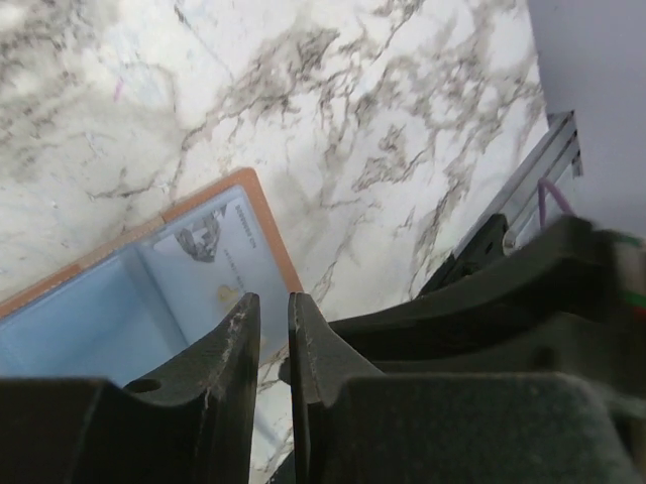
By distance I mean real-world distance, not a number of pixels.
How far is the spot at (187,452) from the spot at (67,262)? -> about 6.2 in
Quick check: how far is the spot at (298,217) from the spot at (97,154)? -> about 4.7 in
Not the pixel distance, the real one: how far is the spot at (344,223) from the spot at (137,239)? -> about 5.6 in
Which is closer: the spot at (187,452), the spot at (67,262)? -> the spot at (187,452)
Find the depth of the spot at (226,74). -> about 8.9 in
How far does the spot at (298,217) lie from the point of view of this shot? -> about 10.5 in
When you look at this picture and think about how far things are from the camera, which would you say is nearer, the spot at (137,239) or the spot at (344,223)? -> the spot at (137,239)
